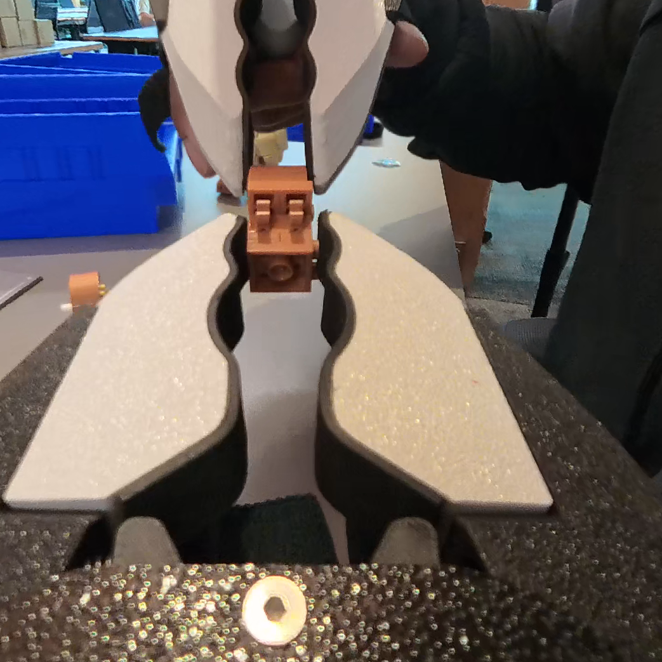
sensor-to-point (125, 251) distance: 0.384m
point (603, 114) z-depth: 0.332m
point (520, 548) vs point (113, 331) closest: point (520, 548)
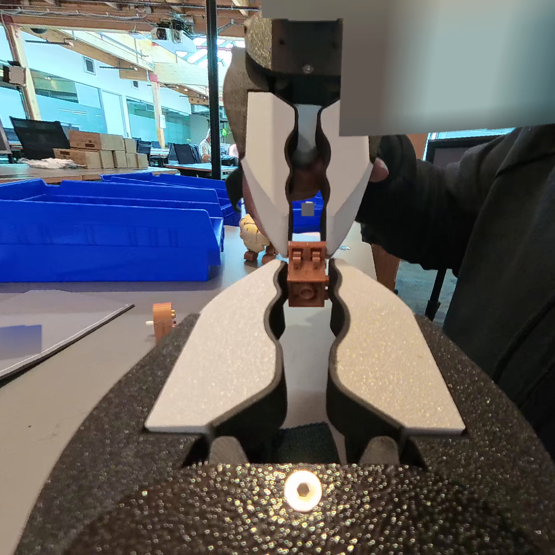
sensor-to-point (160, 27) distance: 5.313m
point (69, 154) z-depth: 2.596m
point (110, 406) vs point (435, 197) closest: point (110, 406)
